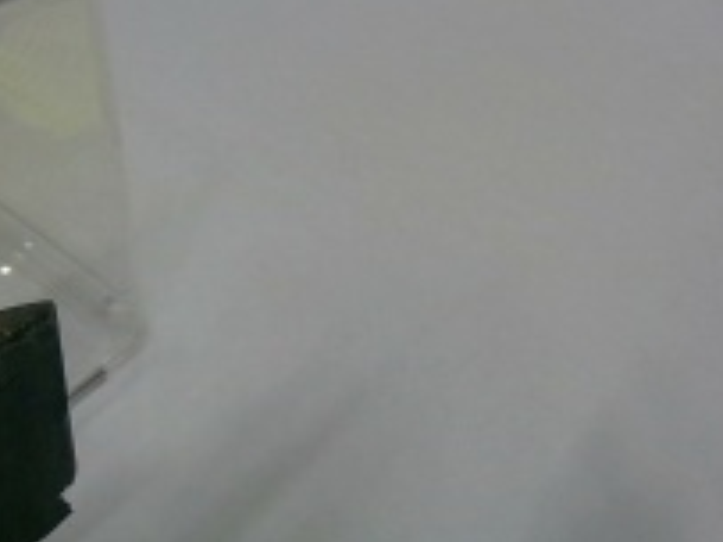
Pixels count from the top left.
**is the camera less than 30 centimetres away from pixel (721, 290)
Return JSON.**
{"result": true}

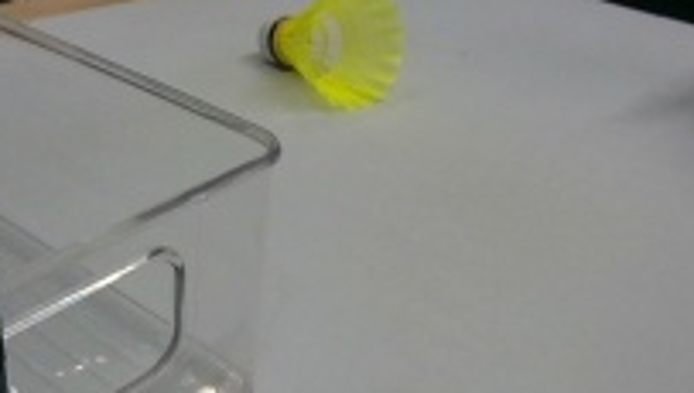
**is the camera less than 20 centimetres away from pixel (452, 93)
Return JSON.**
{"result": false}

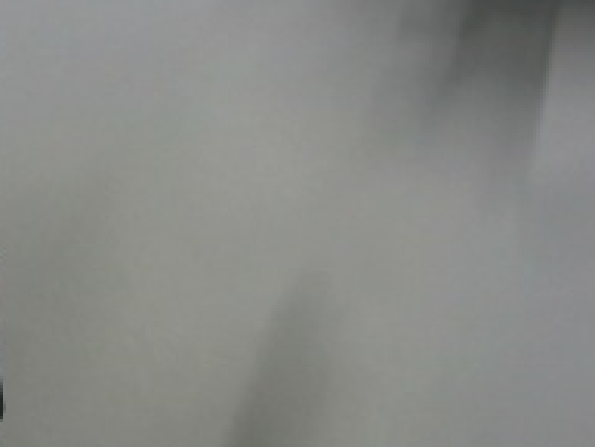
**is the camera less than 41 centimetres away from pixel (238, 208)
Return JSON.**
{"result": true}

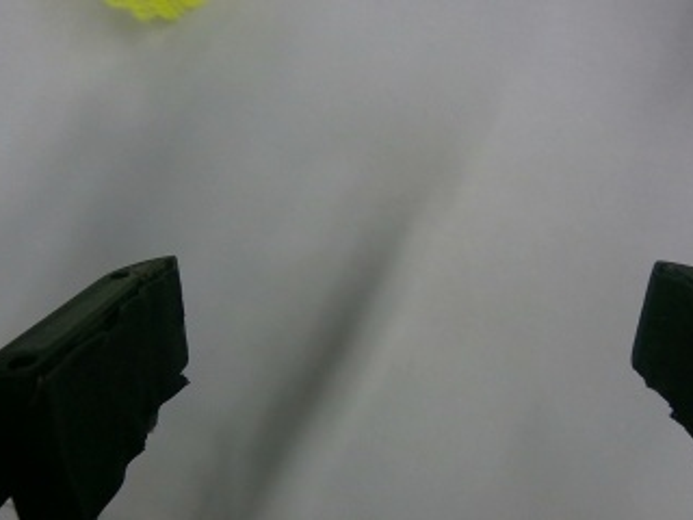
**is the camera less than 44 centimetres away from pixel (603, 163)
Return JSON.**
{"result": true}

